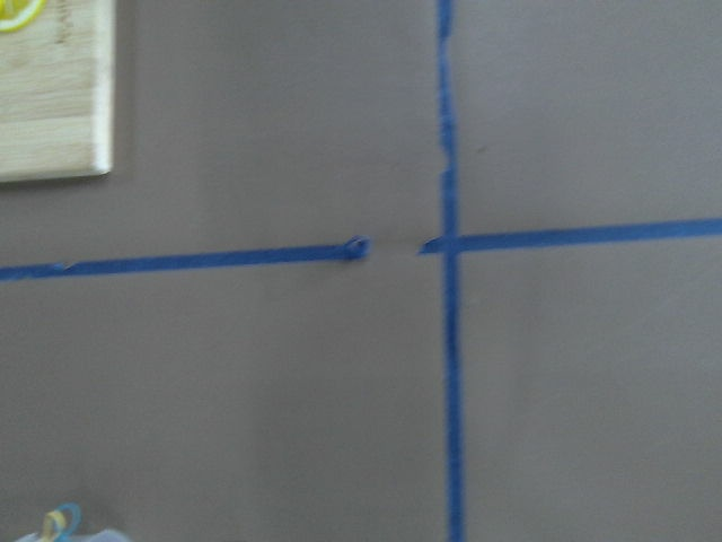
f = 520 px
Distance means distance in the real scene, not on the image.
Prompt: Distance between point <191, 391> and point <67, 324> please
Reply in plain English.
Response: Straight line: 102 mm.

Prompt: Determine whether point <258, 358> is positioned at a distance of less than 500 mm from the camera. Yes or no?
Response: Yes.

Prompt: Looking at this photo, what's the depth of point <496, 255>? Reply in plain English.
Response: Roughly 325 mm from the viewpoint.

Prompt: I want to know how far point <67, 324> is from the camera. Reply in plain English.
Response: 363 mm from the camera.

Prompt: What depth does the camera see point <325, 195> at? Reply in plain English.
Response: It's about 341 mm away.

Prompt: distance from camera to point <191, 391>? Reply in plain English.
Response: Roughly 349 mm from the viewpoint.

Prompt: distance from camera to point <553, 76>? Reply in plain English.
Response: The depth is 323 mm.

